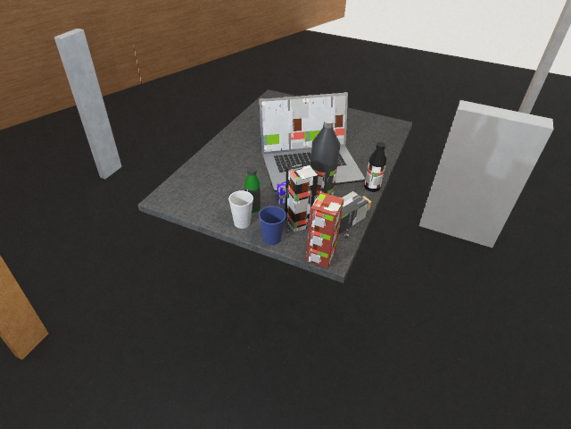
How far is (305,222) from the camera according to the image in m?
1.32

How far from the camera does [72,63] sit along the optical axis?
2.49m

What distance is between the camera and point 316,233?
114.9 cm

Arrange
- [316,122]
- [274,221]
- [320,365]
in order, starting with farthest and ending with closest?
[320,365], [316,122], [274,221]

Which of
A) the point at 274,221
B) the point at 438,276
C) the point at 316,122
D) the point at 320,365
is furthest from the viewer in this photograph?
the point at 438,276

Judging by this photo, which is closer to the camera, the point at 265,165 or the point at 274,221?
the point at 274,221

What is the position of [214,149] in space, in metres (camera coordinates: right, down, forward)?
(-0.285, -0.260, 1.669)

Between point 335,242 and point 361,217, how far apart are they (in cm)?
19.5

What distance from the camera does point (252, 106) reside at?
1.95 meters

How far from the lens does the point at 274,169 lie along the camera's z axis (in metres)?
1.56

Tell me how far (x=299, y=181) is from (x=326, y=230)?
0.550 feet

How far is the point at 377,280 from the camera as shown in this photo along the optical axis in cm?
239.6

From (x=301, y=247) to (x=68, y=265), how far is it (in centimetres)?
174.0

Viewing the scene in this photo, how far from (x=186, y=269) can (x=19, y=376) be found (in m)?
0.92

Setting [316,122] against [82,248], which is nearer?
[316,122]

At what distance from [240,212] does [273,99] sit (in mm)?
511

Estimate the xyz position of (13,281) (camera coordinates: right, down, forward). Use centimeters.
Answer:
(-117.2, 29.1, 179.2)

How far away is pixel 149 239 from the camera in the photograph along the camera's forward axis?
8.477ft

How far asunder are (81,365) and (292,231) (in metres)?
1.33

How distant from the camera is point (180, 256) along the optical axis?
248.6cm

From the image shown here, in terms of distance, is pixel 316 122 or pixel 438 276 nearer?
pixel 316 122

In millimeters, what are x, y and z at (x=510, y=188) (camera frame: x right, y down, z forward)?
(1265, -148, 2331)

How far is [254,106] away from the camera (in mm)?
1954
